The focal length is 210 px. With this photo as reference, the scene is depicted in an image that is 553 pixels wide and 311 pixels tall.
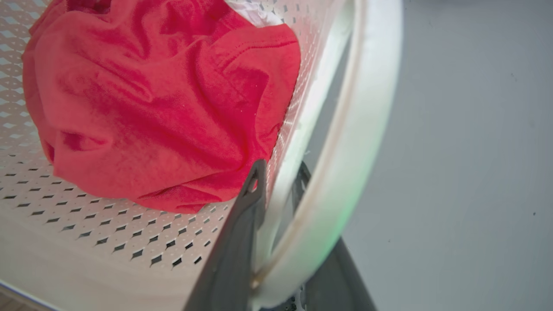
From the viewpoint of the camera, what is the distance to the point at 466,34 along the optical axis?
41.1 centimetres

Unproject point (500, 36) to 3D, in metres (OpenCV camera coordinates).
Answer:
(0.460, -0.239, 0.409)

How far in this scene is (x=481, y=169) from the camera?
1.335 feet

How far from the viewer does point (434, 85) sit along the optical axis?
414 mm

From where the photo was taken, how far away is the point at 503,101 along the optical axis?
0.413 meters

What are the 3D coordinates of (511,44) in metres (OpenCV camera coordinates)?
(0.486, -0.225, 0.409)

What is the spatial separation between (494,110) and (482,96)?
0.038m

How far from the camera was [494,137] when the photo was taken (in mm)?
413

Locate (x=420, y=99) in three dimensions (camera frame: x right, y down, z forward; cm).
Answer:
(28.6, -10.6, 41.5)

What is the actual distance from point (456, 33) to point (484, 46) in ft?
0.213

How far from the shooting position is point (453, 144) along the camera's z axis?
0.414m

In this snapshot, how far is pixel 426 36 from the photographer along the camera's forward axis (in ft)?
1.355

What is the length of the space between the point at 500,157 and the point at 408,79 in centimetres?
24.6

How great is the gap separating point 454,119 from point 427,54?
0.139 m

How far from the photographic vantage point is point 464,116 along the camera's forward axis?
1.362ft

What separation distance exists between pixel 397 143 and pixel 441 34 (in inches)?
9.44

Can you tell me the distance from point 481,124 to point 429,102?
120 millimetres

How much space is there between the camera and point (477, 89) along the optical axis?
41.4 cm
